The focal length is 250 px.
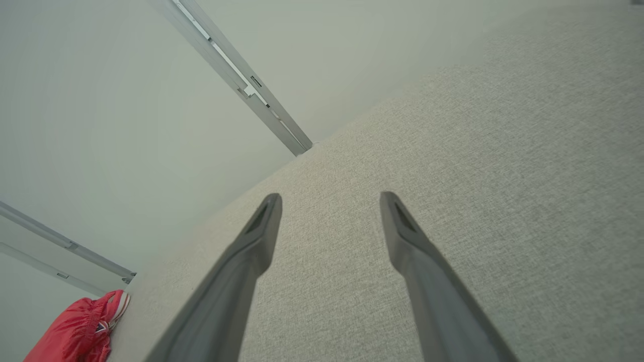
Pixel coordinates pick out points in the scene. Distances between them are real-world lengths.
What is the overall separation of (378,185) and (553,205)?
144mm

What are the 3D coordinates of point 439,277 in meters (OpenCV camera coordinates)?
(0.033, 0.027, 0.069)

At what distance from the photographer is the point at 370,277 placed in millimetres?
204

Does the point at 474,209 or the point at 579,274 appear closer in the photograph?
the point at 579,274

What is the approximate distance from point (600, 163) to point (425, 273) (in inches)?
7.31

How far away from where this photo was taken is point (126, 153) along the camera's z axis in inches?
30.78

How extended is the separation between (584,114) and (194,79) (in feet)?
2.521

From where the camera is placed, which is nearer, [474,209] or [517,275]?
[517,275]

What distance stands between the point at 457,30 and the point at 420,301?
0.771m

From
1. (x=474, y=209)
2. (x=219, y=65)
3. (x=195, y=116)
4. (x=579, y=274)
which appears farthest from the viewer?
(x=195, y=116)

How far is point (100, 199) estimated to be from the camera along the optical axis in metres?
0.878

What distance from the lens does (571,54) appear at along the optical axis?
0.239 metres

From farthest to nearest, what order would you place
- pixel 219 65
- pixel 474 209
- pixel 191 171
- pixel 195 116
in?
pixel 191 171 > pixel 195 116 > pixel 219 65 > pixel 474 209

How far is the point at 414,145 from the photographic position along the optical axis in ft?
0.917

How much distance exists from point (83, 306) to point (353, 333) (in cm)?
55.2

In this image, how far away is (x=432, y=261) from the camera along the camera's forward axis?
7.3 centimetres

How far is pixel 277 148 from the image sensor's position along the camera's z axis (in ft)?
2.640

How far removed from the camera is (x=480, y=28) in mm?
624

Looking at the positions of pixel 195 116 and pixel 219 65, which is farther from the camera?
pixel 195 116

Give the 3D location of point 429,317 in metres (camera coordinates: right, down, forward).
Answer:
(0.028, 0.036, 0.064)

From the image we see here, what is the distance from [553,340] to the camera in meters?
0.122

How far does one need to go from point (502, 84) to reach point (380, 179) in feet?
0.557

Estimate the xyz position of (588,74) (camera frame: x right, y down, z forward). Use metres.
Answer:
(0.240, -0.096, 0.211)
